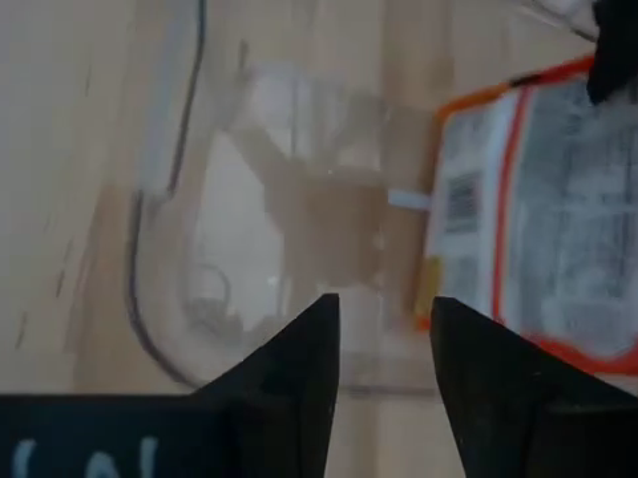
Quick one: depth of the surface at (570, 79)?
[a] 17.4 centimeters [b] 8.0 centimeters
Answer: a
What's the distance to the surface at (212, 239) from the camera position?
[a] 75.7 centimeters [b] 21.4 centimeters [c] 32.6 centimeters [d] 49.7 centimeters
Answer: b
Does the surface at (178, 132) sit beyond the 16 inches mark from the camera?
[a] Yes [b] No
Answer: b
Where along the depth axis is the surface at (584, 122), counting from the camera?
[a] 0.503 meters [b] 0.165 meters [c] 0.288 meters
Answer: b
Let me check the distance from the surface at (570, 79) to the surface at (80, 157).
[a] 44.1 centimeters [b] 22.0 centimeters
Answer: b
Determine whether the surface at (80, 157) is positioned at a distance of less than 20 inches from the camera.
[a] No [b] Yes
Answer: b
